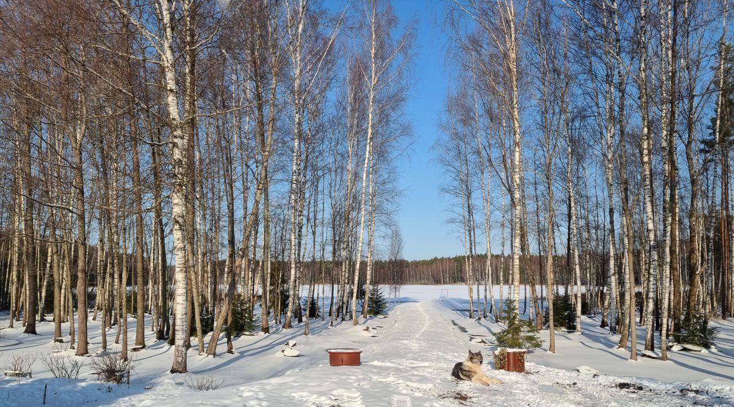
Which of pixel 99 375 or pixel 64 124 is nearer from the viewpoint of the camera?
pixel 99 375

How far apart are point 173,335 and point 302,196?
7.76 metres

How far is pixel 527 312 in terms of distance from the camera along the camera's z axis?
94.2 feet

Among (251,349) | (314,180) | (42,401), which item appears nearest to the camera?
(42,401)

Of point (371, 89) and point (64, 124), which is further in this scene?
point (371, 89)

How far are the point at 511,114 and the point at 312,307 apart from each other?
1697cm

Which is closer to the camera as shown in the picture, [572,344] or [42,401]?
[42,401]

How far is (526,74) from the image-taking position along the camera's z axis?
12.7 metres

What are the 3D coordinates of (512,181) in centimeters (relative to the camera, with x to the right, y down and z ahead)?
(504, -77, 1562)

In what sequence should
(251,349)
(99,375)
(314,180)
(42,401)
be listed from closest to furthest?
(42,401), (99,375), (251,349), (314,180)

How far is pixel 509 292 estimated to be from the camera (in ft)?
47.7

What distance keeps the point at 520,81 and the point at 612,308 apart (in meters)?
8.44

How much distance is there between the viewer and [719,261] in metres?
24.8

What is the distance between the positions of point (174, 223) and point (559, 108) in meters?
9.92

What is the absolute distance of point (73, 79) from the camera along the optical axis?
37.1ft

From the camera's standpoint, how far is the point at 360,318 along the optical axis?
2462 cm

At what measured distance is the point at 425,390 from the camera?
754 centimetres

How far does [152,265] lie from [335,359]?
631 inches

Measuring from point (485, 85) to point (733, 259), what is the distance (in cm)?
1482

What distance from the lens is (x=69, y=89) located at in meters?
11.0

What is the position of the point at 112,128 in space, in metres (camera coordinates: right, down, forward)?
(-6.53, -1.92, 11.58)

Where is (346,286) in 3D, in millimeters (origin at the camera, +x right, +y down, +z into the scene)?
(-1195, 4862, 26453)

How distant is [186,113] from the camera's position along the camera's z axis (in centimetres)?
916
